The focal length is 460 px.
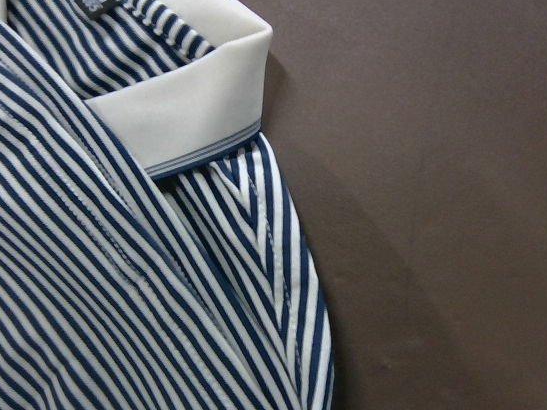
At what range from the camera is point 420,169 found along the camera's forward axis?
0.567 feet

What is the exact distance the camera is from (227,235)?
0.177 meters

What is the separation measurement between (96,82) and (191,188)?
6.2 cm

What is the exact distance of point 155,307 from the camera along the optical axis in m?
0.177

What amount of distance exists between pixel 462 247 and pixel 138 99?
13.6 cm

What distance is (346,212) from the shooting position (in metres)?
0.177

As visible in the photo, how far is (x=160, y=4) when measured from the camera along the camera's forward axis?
0.610ft

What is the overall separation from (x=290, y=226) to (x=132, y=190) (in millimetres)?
64

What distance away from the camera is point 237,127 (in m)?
0.181

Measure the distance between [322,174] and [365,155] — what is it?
0.018m

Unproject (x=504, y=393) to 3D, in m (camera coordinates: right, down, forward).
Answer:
(0.081, 0.066, 0.163)

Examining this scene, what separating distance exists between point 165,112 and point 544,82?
0.142m

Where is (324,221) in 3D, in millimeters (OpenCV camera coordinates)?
(20, 6, 178)

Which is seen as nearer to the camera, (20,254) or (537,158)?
(537,158)

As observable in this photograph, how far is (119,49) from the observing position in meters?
0.191

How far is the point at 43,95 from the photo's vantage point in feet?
0.617

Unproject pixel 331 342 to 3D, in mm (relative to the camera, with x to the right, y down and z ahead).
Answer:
(21, 51, 172)

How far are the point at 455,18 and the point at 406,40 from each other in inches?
0.77

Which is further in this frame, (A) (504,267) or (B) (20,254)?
(B) (20,254)

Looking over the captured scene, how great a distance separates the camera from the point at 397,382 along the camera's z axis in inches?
6.68
